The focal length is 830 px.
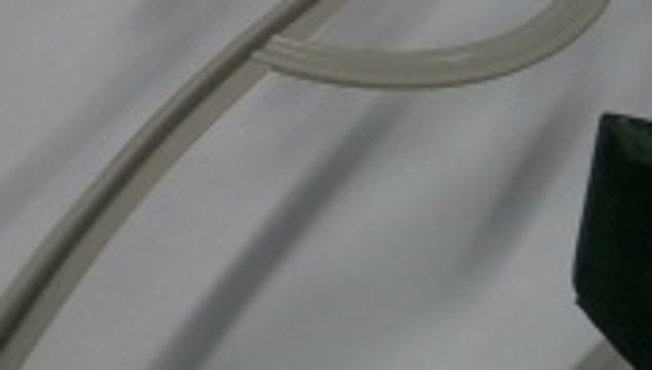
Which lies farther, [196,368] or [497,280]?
[497,280]

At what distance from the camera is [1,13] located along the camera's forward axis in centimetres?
25.2

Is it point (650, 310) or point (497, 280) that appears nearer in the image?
point (650, 310)

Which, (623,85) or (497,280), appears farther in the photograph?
(623,85)

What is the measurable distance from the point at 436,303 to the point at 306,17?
100mm

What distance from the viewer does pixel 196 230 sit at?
22.7 centimetres

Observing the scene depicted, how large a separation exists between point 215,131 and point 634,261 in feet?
0.54

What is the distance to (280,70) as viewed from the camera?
10.13 inches

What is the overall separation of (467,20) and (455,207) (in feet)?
0.23

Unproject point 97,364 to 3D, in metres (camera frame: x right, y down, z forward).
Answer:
(-0.057, 0.045, 0.204)

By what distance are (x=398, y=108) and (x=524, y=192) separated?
4.2 centimetres

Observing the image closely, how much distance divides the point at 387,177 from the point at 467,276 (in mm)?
34

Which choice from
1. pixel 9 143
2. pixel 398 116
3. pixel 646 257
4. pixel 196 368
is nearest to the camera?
pixel 646 257

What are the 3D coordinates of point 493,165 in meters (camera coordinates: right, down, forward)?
(0.046, -0.006, 0.255)

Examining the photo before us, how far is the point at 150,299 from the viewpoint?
21.5 cm

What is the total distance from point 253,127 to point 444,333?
77 mm

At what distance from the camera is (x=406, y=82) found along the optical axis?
0.27 metres

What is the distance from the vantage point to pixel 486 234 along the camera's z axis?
0.24 m

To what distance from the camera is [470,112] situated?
263 millimetres

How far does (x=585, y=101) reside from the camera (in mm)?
272

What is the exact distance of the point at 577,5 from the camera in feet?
0.96

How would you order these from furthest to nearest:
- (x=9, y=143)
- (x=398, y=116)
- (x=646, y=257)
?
1. (x=398, y=116)
2. (x=9, y=143)
3. (x=646, y=257)

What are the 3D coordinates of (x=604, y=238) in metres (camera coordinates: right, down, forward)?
(0.029, 0.005, 0.098)
